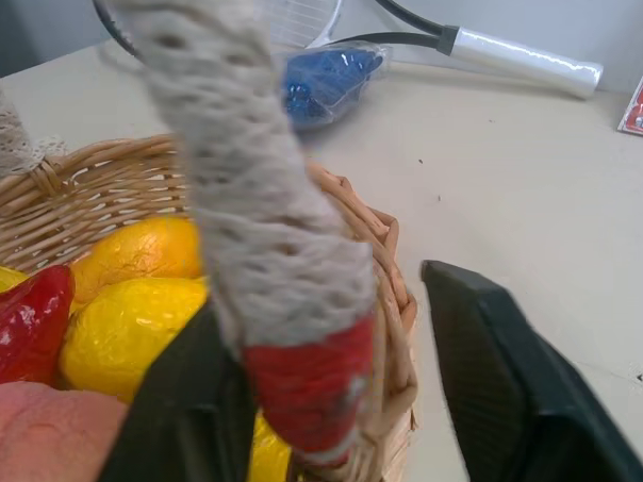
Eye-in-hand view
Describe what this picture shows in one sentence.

A wicker basket of colourful fruit-like objects sits on a pale table, with dark gripper fingers in front, a blurry wrapped handle across the view, and a racket and a blue item in clear plastic behind.

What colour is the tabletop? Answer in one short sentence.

The tabletop is off-white.

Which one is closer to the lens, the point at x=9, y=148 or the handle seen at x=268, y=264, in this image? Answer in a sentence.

Pretty sure it's the handle seen at x=268, y=264.

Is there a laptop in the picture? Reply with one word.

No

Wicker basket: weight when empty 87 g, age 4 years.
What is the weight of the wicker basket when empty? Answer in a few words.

87 g

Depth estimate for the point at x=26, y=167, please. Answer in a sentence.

That's 7.7 in.

